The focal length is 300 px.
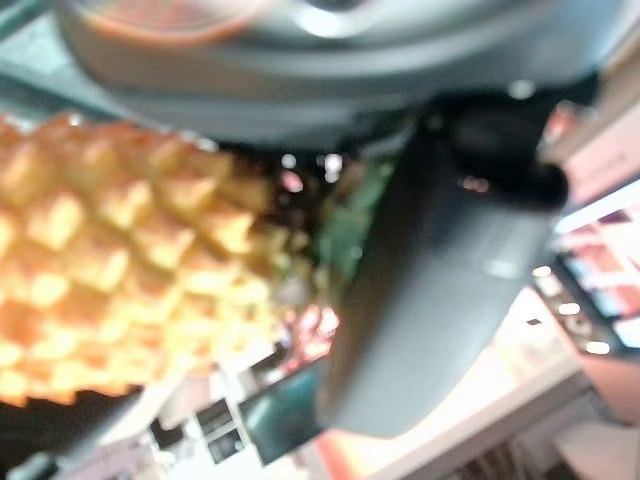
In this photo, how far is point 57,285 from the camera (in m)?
0.097

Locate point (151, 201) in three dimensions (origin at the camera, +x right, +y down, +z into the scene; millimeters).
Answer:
(-61, -17, 101)

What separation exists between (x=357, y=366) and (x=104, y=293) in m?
0.087

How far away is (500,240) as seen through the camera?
52 mm

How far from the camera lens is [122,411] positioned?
179 mm

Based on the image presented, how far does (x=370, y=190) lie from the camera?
84 mm

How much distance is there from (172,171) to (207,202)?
0.052 feet

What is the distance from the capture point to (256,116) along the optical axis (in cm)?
6.1

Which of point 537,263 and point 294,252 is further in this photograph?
point 294,252

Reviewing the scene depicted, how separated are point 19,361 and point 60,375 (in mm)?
13

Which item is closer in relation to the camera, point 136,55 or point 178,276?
point 136,55

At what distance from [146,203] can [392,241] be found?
0.085 meters

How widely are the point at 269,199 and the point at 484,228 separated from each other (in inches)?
3.06

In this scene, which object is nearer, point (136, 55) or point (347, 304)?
point (136, 55)

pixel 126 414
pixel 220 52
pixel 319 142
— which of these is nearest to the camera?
pixel 220 52

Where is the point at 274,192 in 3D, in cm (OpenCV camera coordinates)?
(-2.2, -2.1, 10.9)

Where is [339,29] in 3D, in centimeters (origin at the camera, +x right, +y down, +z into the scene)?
(0.1, -3.2, 4.3)

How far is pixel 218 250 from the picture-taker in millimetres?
105

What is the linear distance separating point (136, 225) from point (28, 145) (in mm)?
43

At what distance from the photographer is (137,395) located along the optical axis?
18.3 cm

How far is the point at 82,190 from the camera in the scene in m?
0.097

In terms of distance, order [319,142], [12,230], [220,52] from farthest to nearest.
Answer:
[12,230]
[319,142]
[220,52]

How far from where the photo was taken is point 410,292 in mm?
62
